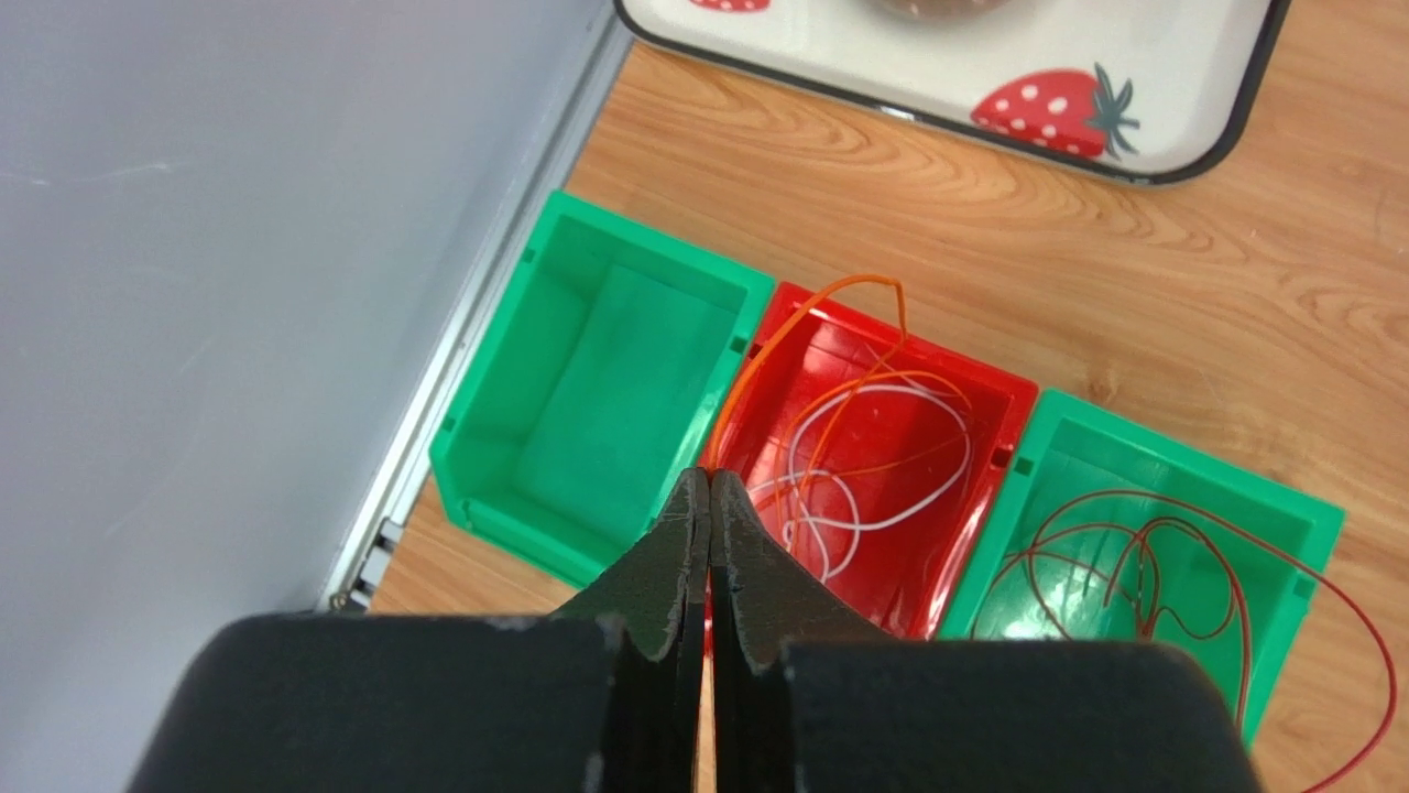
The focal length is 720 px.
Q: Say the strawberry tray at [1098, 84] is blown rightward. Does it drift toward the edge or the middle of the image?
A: The edge
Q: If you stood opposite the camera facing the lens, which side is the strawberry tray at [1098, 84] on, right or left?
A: Left
